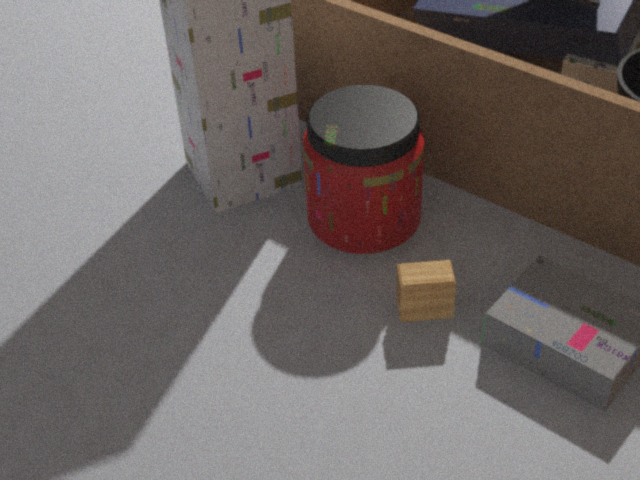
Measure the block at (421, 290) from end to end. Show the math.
Physical size ≈ 3.7 cm
Opposite edges: (396, 293), (455, 288)
Size in the image = √((455 - 396)² + (293 - 288)²) = 59 px
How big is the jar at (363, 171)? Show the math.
Physical size ≈ 11.6 cm
Opposite edges: (363, 85), (363, 253)
Size in the image = 253 - 85 = 168 px
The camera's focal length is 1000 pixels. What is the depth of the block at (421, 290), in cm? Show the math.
Depth = focal length · physical size / size in the image = 1000 · 3.7 / 59 = 62.7 cm
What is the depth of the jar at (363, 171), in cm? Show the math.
Depth = focal length · physical size / size in the image = 1000 · 11.6 / 168 = 69.0 cm
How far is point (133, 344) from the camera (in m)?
0.648
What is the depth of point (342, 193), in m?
0.658
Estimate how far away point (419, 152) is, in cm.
66.2
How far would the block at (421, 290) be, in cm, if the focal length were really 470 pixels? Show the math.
Depth = focal length · physical size / size in the image = 470 · 3.7 / 59 = 29.5 cm
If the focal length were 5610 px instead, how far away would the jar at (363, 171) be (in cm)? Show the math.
Depth = focal length · physical size / size in the image = 5610 · 11.6 / 168 = 387.4 cm
